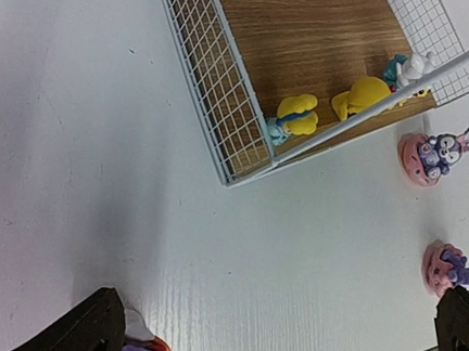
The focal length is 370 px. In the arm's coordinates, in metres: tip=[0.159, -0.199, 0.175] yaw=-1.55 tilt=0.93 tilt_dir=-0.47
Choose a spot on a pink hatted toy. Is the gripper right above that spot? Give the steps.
Pink hatted toy: pixel (428, 157)
Where the gripper would land: (148, 273)
Error right in the image ≈ 0.276 m
Error up in the image ≈ 0.114 m
Image right, in the arm's axes = (cos(yaw), sin(yaw)) = (cos(-1.55), sin(-1.55)) = (0.021, -1.000)
Image up, in the arm's axes = (-sin(yaw), cos(yaw)) = (1.000, 0.021)
Move = error right × image right + error up × image up = 0.276 × (0.021, -1.000) + 0.114 × (1.000, 0.021) = (0.120, -0.274) m
Target = tip + move = (0.159, -0.199) + (0.120, -0.274) = (0.279, -0.473) m
Distance to move = √(0.120² + (-0.274)²) = 0.299 m
Lined up (within 0.02 m)? 0.299 ≥ 0.02, so no
